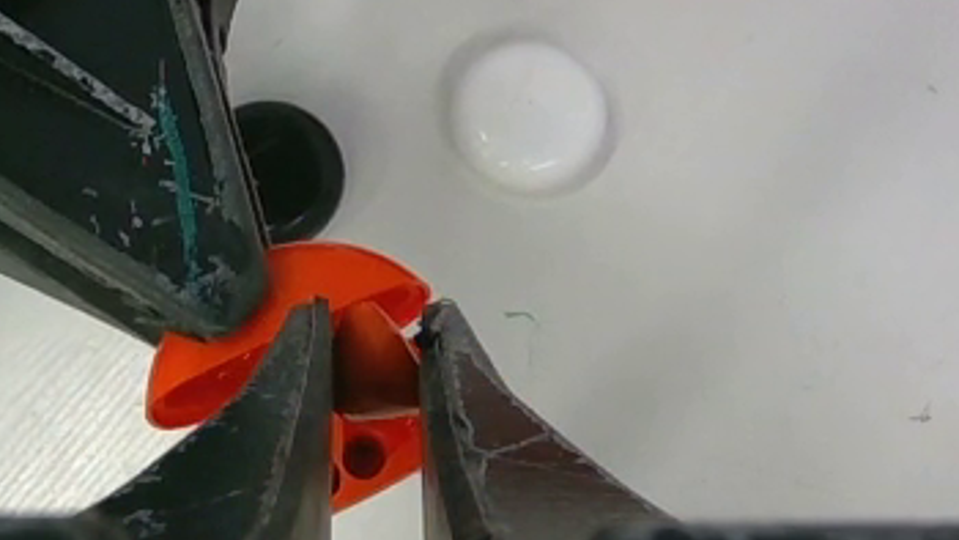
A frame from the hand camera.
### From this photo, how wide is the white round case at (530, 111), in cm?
roughly 5.0 cm

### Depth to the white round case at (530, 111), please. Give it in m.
roughly 0.340 m

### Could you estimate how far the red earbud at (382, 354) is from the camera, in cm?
roughly 14.6 cm

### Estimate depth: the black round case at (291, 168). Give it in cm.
roughly 33.5 cm

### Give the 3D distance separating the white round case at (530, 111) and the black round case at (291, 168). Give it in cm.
roughly 7.8 cm

